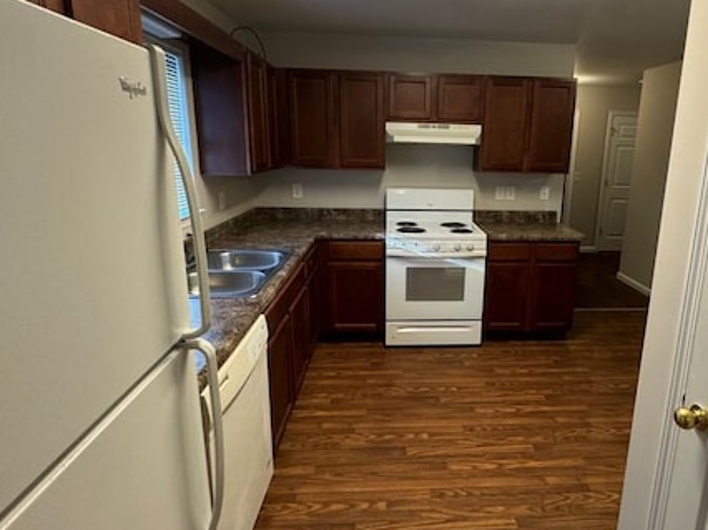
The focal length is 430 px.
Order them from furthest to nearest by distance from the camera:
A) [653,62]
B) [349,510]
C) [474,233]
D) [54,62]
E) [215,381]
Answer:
[653,62] > [474,233] > [349,510] > [215,381] > [54,62]

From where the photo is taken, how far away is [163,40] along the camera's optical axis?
2443 millimetres

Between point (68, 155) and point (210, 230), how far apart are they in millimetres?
2378

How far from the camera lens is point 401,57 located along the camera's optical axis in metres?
3.50

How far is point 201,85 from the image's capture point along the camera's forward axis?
2.69 metres

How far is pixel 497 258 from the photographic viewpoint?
3.22m

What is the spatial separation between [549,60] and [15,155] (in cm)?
388

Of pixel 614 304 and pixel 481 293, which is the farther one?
pixel 614 304

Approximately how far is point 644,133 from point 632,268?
1.58m

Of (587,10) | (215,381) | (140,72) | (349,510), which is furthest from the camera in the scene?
(587,10)

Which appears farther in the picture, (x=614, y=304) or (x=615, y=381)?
(x=614, y=304)

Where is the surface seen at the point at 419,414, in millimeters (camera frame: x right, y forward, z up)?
(421, 2592, -889)

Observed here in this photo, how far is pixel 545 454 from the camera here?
2.19m

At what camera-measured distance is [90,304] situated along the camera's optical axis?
0.71m

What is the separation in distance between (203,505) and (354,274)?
90.7 inches

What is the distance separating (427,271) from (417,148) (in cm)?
116

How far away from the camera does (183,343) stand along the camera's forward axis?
1010mm

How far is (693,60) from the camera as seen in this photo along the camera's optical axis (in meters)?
0.93

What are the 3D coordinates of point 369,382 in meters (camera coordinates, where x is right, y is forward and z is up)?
(0.14, 2.96, -0.79)

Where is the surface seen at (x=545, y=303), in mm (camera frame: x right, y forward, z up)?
(1581, 3288, -307)

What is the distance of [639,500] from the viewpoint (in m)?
1.26

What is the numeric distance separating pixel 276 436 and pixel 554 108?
3.08 metres

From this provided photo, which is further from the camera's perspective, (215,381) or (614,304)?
(614,304)
